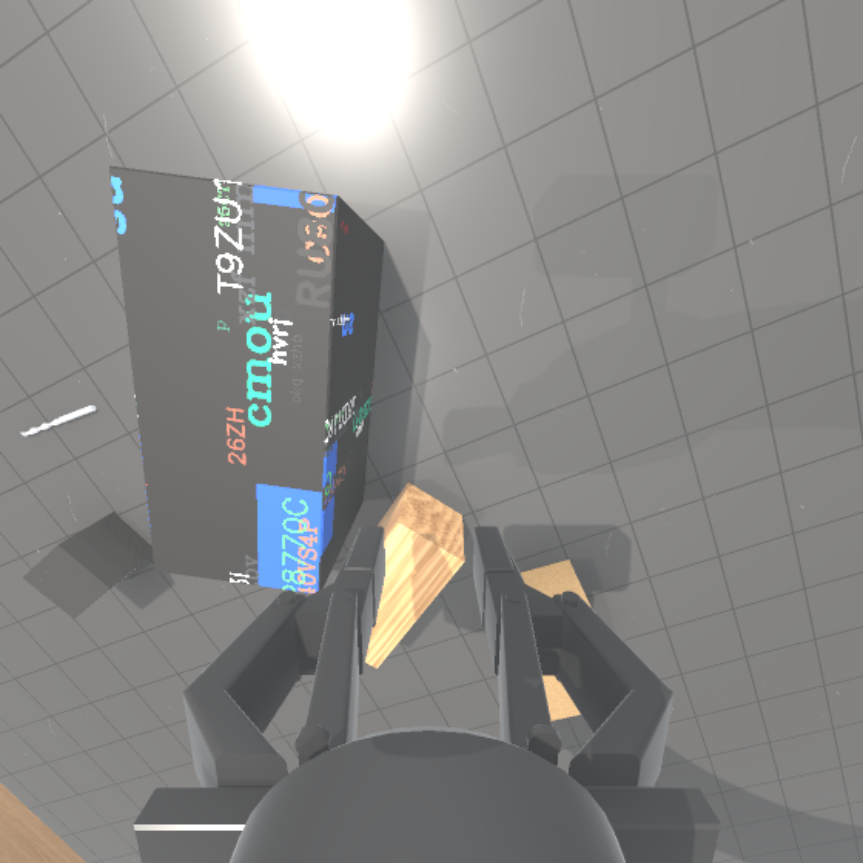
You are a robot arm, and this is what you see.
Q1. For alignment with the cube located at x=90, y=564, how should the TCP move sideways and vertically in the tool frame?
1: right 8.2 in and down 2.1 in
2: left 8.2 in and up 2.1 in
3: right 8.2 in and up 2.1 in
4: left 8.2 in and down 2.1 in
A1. 4

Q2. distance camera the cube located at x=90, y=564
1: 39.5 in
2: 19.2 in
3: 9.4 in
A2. 3

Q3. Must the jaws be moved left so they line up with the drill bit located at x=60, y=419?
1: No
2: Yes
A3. 2

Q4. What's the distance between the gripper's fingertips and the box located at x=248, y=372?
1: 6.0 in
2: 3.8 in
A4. 2

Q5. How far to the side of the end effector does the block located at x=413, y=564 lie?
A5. Left 0.3 in.

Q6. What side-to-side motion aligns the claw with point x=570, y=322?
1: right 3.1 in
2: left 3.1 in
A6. 1

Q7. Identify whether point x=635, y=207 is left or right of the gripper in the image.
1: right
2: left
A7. 1

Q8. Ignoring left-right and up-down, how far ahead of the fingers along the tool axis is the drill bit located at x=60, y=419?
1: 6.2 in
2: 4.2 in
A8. 2

